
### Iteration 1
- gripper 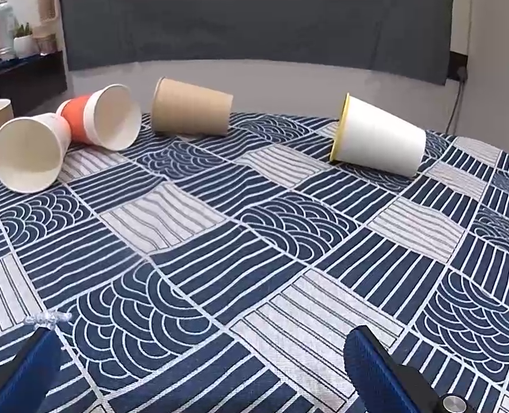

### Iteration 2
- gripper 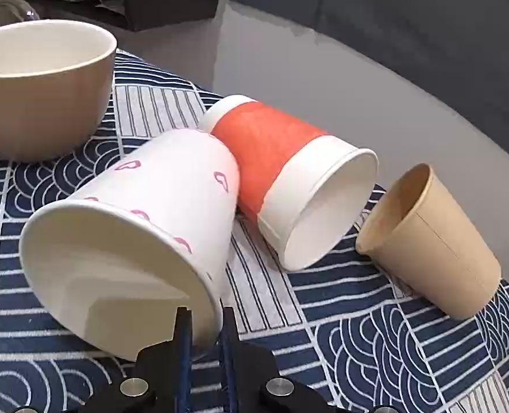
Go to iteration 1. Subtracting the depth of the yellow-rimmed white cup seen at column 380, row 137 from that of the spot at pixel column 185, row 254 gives -99mm.
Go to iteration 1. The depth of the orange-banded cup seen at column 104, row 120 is 360mm.
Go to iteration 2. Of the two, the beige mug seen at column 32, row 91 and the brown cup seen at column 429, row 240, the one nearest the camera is the beige mug.
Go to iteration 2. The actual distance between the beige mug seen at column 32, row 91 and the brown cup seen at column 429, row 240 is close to 221mm.
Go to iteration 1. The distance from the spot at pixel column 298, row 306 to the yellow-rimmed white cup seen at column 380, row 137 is 208mm.
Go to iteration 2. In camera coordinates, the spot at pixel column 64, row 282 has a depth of 121mm.
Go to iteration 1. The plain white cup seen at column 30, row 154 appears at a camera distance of 288mm.
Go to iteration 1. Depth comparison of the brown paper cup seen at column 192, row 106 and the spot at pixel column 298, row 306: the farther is the brown paper cup seen at column 192, row 106.
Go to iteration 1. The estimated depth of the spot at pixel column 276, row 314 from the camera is 193mm.
